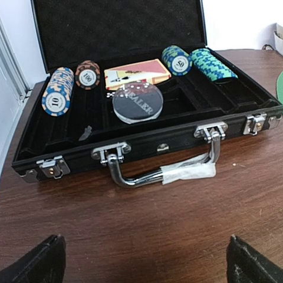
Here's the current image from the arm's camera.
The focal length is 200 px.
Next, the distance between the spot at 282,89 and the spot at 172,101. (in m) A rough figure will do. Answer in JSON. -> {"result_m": 0.21}
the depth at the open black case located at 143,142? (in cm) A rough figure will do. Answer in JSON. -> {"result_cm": 18}
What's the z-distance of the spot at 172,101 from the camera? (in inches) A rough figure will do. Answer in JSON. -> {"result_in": 10}
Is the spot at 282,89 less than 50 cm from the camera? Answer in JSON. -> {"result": true}
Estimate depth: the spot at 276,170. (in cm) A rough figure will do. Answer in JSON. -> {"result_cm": 18}
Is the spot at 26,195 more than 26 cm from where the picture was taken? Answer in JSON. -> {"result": false}
